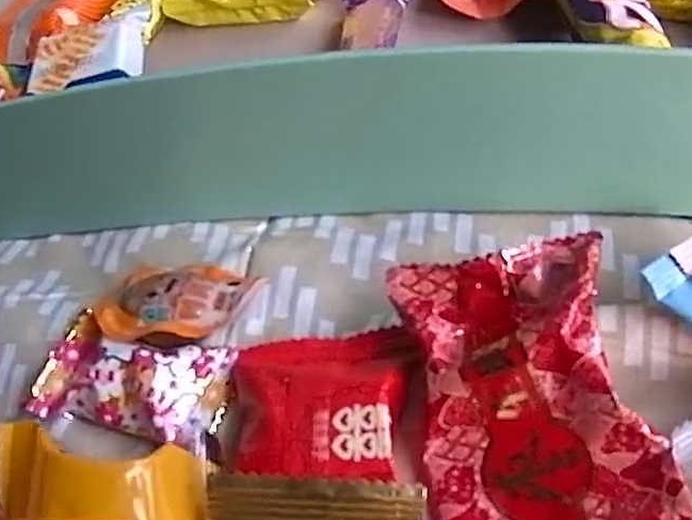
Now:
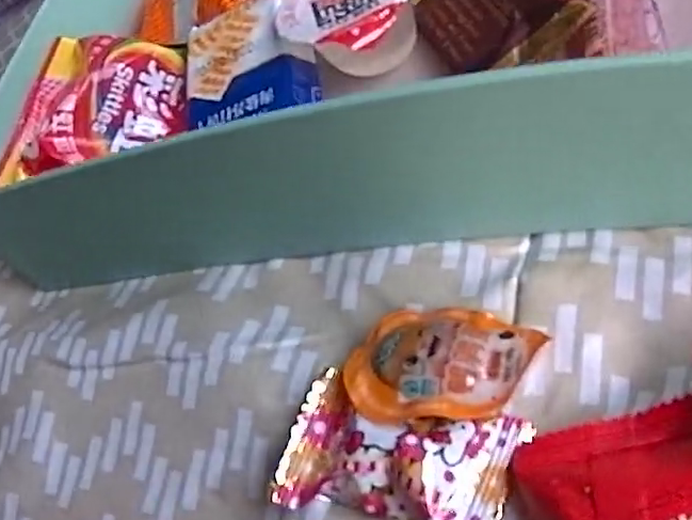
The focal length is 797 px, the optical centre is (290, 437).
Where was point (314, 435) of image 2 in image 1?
[67, 359]
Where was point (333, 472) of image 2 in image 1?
[78, 384]
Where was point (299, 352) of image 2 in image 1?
[62, 303]
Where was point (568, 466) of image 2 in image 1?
[274, 363]
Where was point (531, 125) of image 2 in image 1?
[270, 111]
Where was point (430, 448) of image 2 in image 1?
[160, 361]
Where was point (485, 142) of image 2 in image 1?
[233, 125]
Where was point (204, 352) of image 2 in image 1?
out of view
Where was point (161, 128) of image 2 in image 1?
out of view
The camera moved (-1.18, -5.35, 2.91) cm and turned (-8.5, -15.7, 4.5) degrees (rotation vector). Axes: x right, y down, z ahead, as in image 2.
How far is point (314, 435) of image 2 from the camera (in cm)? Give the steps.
Match in image 1: (67, 359)
Lens distortion: too large to triangulate
Estimated depth ≈ 19.7 cm
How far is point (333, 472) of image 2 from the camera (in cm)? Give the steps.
Match in image 1: (78, 384)
Lens distortion: small
Corrected for the turn = (78, 384) rotated by (8.5, 15.7, -4.5) degrees = (291, 275)
Parallax in y = 275 - 472 = -197 px
Pixels from centre = 275 - 437 = -162 px
Depth = (focal length × move down - pixels from centre × move ahead) / parallax = (797 × (-5.35) - (-162) × 2.91) / (-197) = (-4263.95 - (-471.42)) / (-197) = -3792.53 / (-197) = 19.3 cm
